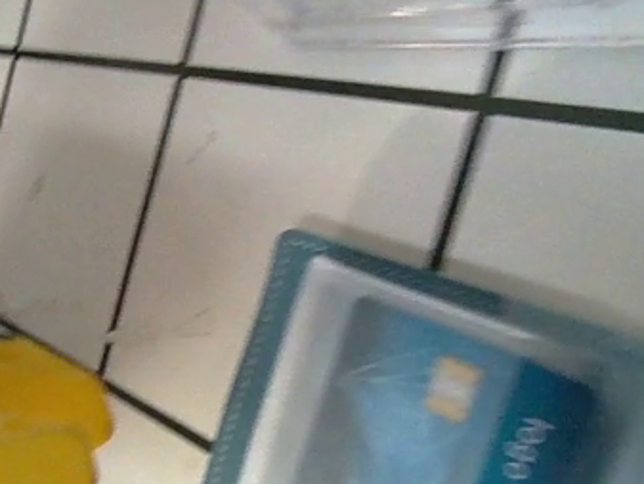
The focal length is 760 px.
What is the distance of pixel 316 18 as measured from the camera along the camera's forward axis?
0.201 m

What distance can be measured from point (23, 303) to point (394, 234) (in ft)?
0.492

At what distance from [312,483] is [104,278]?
106 mm

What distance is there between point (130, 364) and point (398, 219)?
9.7cm

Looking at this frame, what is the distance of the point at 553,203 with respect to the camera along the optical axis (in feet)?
0.521

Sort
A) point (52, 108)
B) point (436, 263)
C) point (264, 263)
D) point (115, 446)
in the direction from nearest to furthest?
point (436, 263) → point (264, 263) → point (115, 446) → point (52, 108)

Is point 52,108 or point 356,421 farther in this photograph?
point 52,108

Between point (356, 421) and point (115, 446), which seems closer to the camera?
point (356, 421)

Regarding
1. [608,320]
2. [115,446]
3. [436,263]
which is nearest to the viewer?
[608,320]

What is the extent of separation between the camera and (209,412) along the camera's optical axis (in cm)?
20.1

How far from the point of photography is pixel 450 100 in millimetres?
176

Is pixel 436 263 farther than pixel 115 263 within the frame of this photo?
No

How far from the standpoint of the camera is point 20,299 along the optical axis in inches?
10.31

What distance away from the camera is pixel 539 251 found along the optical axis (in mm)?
159

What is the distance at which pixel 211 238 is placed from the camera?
0.695 ft

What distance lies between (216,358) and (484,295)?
7.8 centimetres

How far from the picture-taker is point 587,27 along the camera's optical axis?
0.526ft

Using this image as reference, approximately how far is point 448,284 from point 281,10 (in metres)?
0.092

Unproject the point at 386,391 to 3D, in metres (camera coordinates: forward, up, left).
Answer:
(0.160, -0.031, -0.013)

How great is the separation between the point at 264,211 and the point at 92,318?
0.075 m

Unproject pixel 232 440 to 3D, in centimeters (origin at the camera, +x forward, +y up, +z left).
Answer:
(18.7, -5.0, 2.3)

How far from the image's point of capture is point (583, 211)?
15.5 cm

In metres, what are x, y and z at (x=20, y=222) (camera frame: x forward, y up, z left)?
(0.269, 0.007, 0.112)
